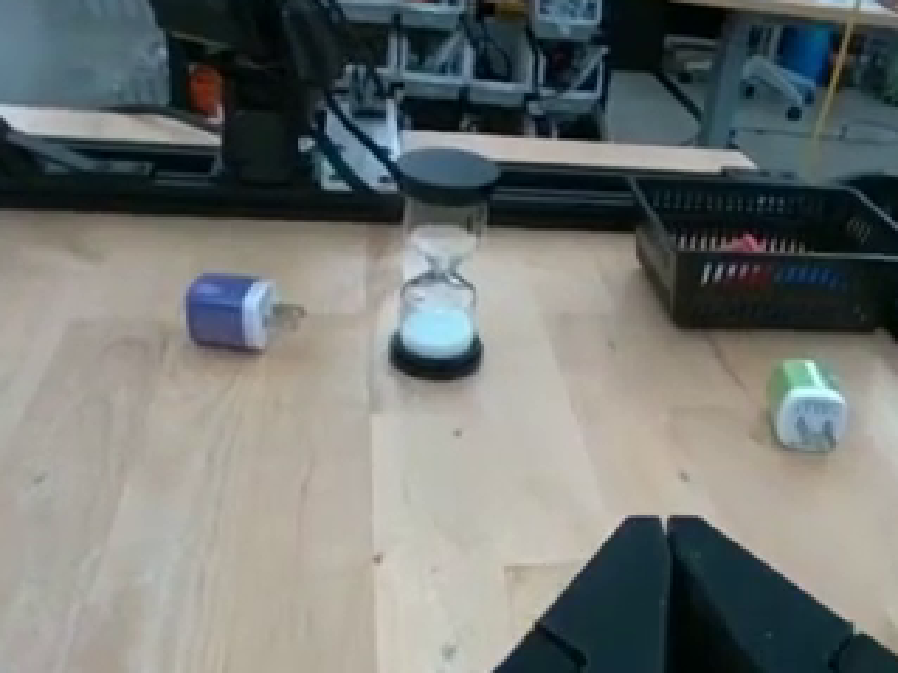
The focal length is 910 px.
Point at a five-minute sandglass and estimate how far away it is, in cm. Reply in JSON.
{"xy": [446, 175], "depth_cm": 39.8}
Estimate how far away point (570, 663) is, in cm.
6.8
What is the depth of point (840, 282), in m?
0.510
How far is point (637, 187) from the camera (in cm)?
54.5
